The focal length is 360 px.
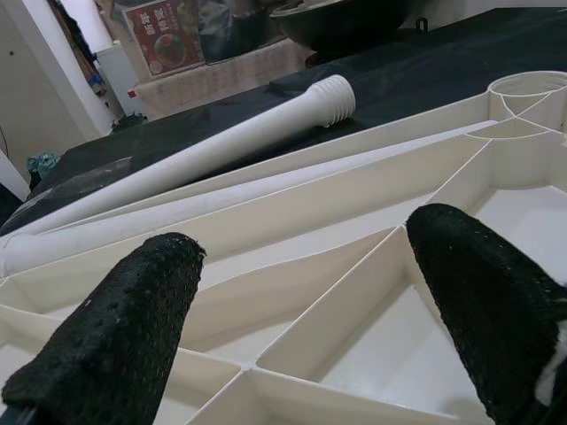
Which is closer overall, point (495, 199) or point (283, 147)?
point (495, 199)

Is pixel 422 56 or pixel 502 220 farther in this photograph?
pixel 422 56

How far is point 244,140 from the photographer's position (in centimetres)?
36.1

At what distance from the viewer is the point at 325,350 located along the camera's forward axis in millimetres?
149

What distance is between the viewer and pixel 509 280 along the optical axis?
0.211 feet

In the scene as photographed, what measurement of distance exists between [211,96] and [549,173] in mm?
978

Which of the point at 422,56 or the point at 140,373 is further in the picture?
the point at 422,56

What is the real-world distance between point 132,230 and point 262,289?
13.3 cm

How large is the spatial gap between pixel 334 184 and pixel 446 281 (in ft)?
0.480

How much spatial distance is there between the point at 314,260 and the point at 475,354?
0.327 ft

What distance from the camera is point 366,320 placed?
0.533 feet

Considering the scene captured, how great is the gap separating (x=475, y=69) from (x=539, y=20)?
0.643ft

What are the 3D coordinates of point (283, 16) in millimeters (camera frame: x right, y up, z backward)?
(-4, 421, -780)

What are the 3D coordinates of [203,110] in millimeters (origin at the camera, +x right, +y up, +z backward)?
(-133, 162, -586)

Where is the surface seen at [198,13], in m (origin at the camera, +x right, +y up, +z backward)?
(-0.237, 0.534, -0.974)

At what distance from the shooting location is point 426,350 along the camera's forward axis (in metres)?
0.145

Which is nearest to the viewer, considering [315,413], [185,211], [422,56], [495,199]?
[315,413]

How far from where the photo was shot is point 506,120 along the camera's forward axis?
8.92 inches

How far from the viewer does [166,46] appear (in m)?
1.005

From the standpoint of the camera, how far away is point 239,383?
120mm

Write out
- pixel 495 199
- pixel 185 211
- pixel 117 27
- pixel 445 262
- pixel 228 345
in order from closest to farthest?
1. pixel 445 262
2. pixel 228 345
3. pixel 495 199
4. pixel 185 211
5. pixel 117 27

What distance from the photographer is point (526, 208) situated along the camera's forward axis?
0.195 m
